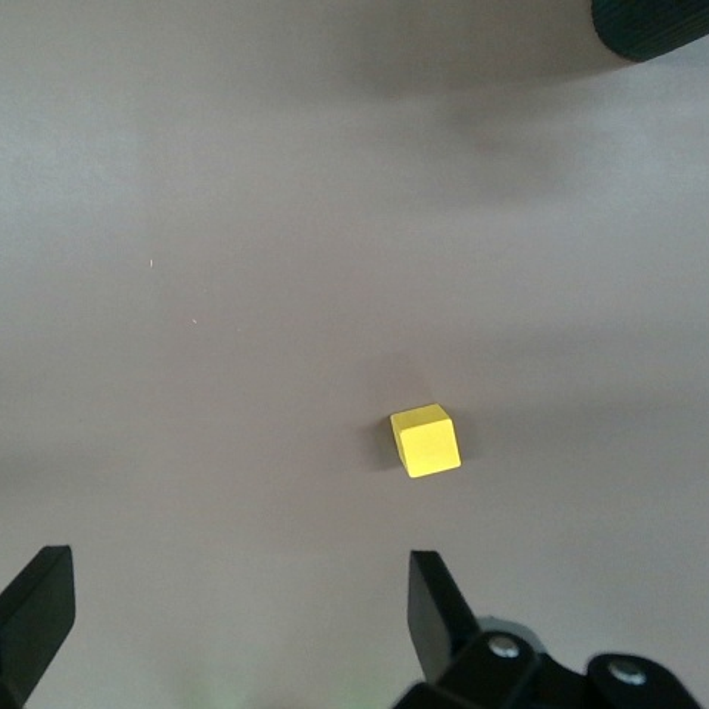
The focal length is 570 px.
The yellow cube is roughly 0.05 metres across.
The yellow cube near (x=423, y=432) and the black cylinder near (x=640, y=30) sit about 0.37 metres from each other.
